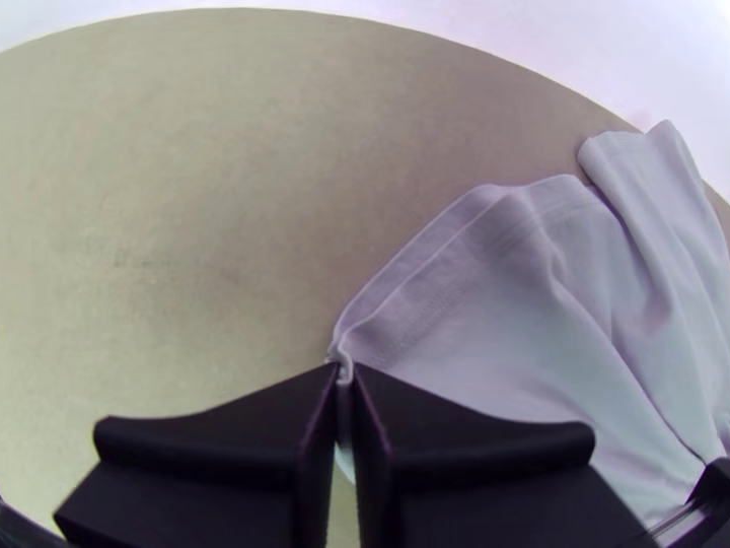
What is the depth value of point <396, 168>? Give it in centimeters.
14.1 centimeters

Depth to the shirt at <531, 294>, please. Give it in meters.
0.135 meters

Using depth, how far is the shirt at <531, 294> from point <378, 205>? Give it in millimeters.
73 millimeters

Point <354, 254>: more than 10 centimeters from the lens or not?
yes

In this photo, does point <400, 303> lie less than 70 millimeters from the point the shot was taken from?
no

